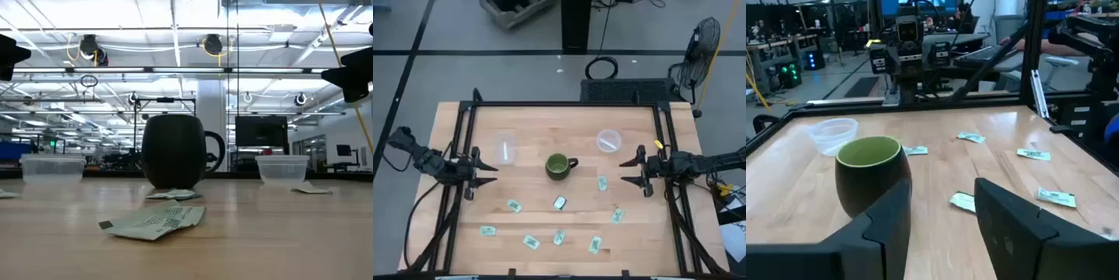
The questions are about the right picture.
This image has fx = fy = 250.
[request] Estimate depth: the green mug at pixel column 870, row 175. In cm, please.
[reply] 29.5 cm
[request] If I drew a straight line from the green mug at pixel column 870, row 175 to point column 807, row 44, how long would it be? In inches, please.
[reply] 194.5 in
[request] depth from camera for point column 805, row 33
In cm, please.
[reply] 422.0 cm
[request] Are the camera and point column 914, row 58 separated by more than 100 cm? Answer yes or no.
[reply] no
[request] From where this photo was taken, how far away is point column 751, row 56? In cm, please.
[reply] 324.5 cm
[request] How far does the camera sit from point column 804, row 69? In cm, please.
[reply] 458.9 cm
